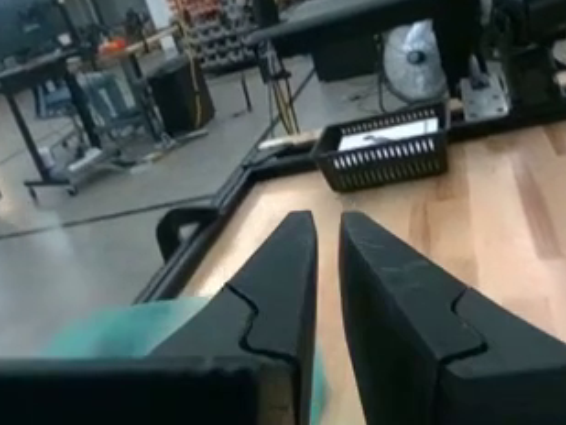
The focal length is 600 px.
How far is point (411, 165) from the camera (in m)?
0.629
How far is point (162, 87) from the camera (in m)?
4.414
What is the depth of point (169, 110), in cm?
447.5
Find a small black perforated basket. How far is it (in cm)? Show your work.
Pixel: (407, 158)
Opposite edges: (315, 161), (445, 137)
Size in pixels = √((445 − 315)² + (161 − 137)²) = 132 px
Actual size ≈ 13.8 cm
Distance = focal length × actual size / size in pixels = 600 × 13.8 / 132 = 62.7 cm
